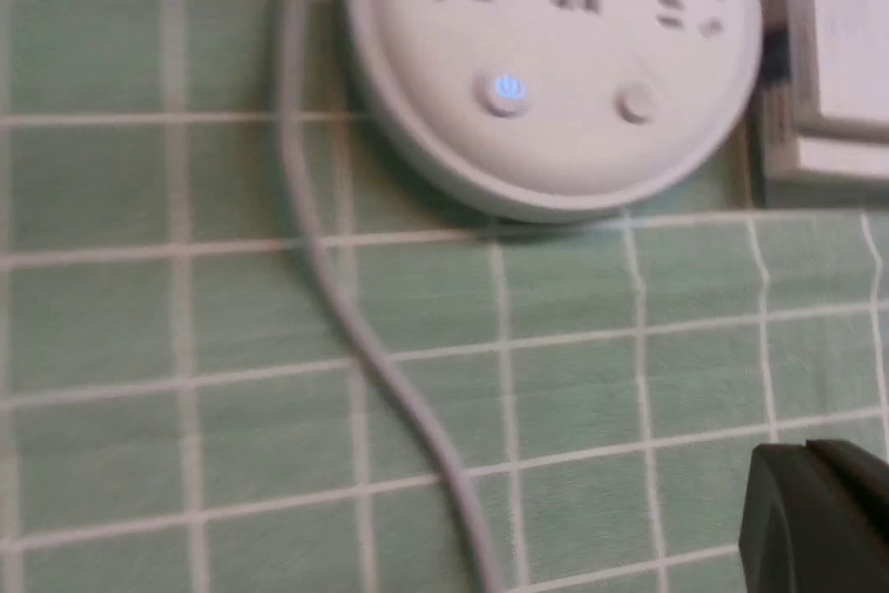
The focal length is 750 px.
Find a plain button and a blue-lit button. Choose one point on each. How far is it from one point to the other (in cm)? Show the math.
Plain button: at (635, 94), depth ≈ 24.0 cm
Blue-lit button: at (502, 88), depth ≈ 22.9 cm
Difference in the image plane ≈ 4.2 cm
Depth difference = 24.0 - 22.9 = 1.1 cm
Straight-line distance = √(difference in the image plane² + depth difference²) = √(4.2² + 1.1²) = 4.3 cm
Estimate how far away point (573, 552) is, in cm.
26.0
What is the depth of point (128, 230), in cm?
23.2
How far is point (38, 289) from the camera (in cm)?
22.6
